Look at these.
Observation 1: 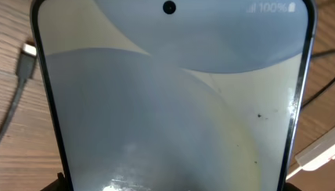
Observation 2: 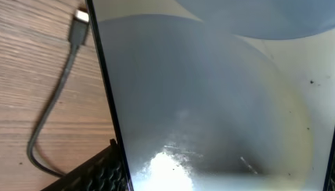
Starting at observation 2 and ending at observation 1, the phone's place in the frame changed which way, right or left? left
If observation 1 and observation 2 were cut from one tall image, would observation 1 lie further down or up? up
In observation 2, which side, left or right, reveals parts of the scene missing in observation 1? left
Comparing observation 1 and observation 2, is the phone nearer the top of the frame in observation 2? yes
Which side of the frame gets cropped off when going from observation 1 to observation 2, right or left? right
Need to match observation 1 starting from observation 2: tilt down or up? up
